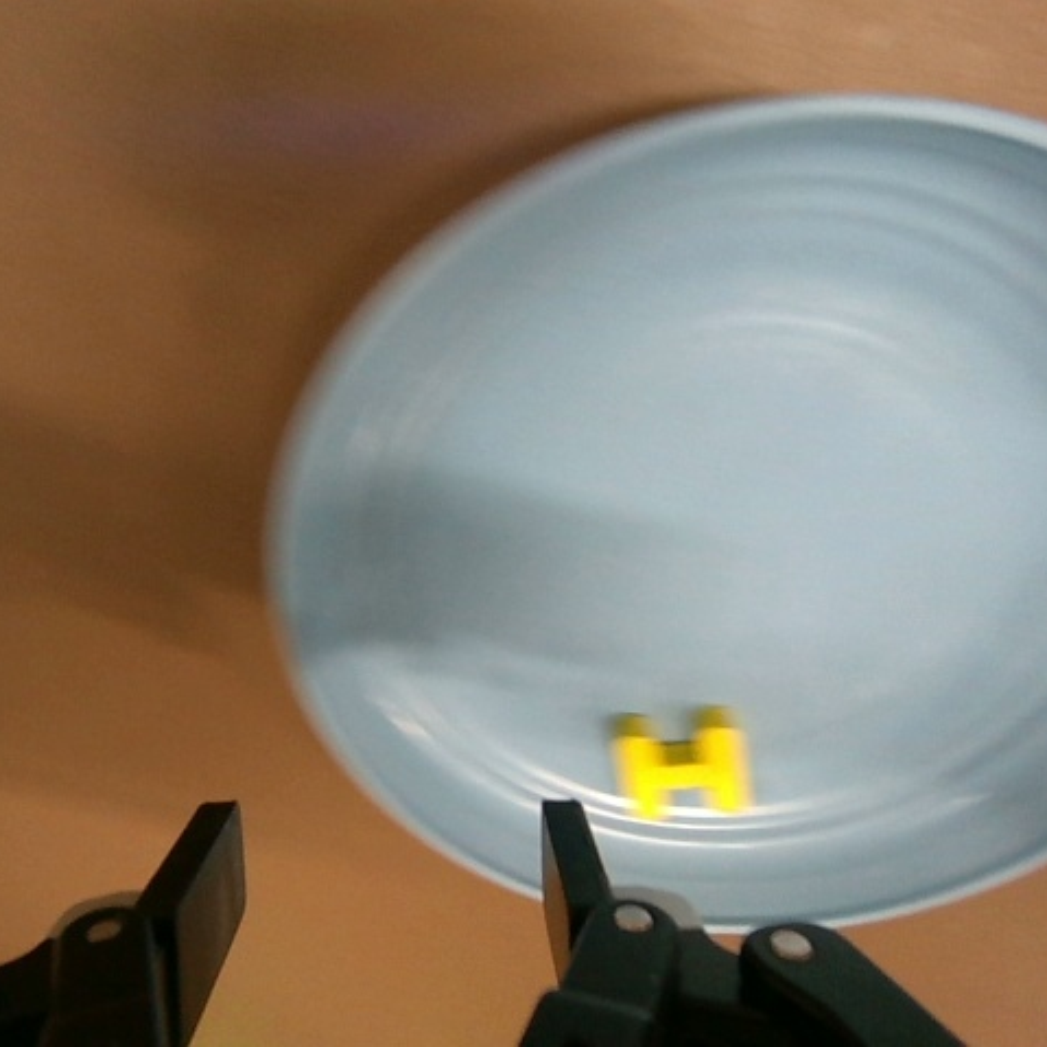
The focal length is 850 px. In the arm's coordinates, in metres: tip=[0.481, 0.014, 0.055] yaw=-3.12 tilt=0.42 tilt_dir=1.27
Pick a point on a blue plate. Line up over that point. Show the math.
Blue plate: at (744, 414)
Where the gripper would land: (428, 668)
Error right in the picture ≈ 0.065 m
Error up in the picture ≈ 0.067 m
Picture right, in the arm's axes = (cos(yaw), sin(yaw)) = (cos(-3.12), sin(-3.12)) = (-1.000, -0.022)
Picture up, in the arm's axes = (-sin(yaw), cos(yaw)) = (0.022, -1.000)
Move = error right × picture right + error up × picture up = 0.065 × (-1.000, -0.022) + 0.067 × (0.022, -1.000) = (-0.064, -0.068) m
Target = tip + move = (0.481, 0.014) + (-0.064, -0.068) = (0.417, -0.054) m
Length of the move = √((-0.064)² + (-0.068)²) = 0.093 m
Already lined up (within 0.02 m)? 0.093 ≥ 0.02, so no
